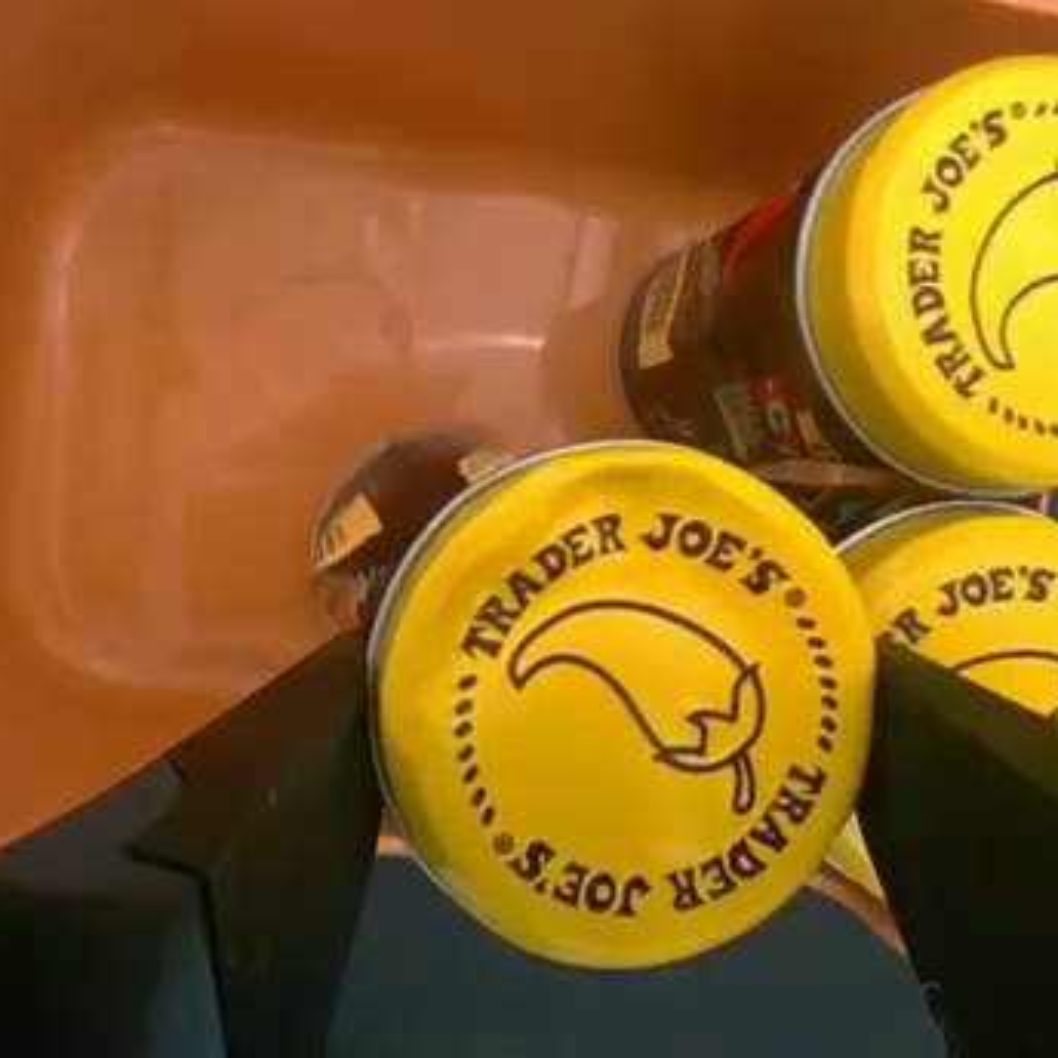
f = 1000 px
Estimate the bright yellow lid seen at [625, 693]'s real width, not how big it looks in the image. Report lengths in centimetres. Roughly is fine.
5 cm
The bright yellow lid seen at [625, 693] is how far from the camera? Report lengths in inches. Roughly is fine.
4 in
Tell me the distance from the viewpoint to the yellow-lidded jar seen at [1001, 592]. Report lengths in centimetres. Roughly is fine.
11 cm
